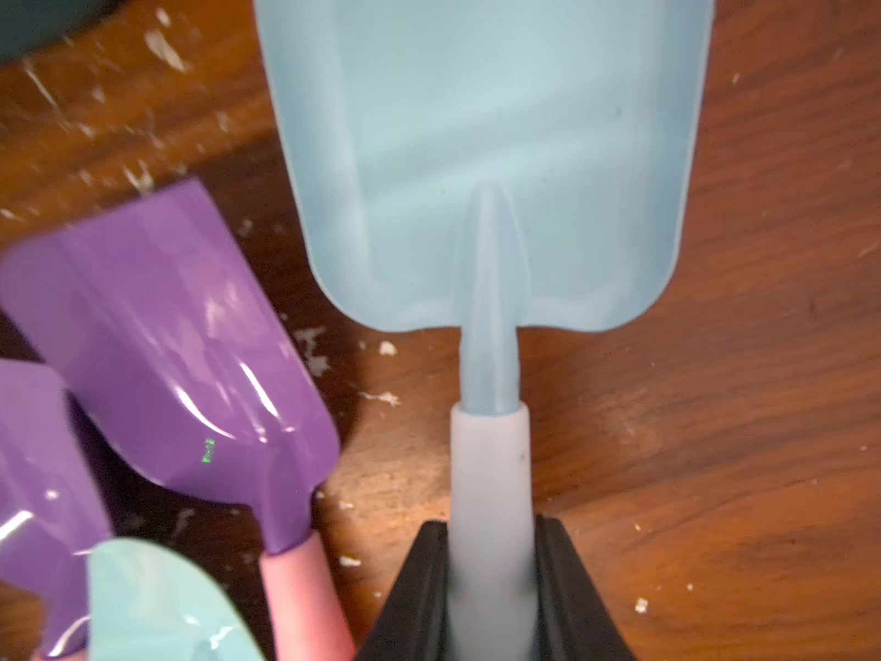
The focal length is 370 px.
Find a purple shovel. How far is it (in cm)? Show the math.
Location: (133, 297)
Endpoints: (143, 475), (310, 380)
Span in pixels = sqrt((310 - 143)^2 + (475 - 380)^2) = 192 px
Actual span ≈ 5.5 cm
Depth = focal length * actual span / span in pixels = 370 * 5.5 / 192 = 10.6 cm
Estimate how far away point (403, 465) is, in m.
0.122
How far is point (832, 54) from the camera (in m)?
0.097
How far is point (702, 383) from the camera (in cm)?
11.1
